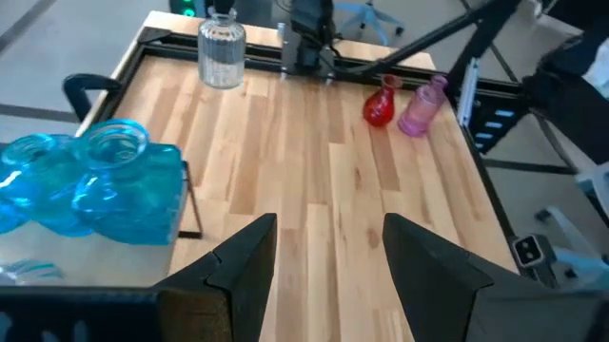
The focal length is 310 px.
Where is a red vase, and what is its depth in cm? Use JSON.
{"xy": [379, 107], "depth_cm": 64.2}
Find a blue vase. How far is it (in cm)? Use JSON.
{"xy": [127, 196], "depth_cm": 22.4}
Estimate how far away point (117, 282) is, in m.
0.273
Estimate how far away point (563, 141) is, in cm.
209.2
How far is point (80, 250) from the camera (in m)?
0.284
